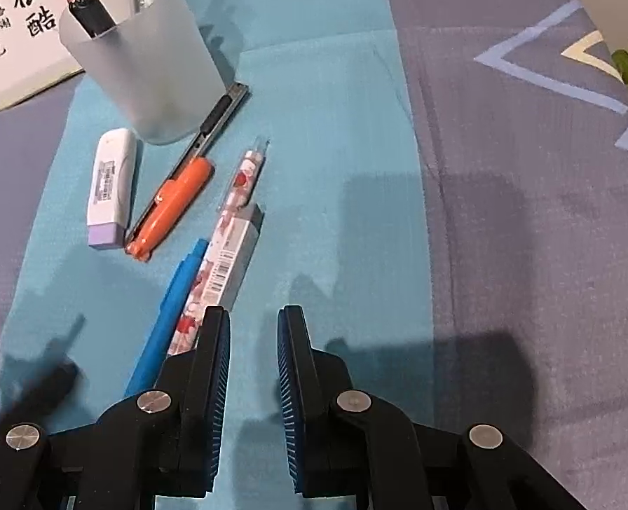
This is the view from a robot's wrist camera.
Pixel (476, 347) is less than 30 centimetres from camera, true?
Yes.
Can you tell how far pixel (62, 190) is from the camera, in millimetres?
260
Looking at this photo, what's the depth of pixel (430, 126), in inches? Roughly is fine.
9
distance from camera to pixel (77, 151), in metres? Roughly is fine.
0.27
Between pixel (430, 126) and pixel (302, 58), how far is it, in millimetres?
100
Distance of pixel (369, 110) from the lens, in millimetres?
241
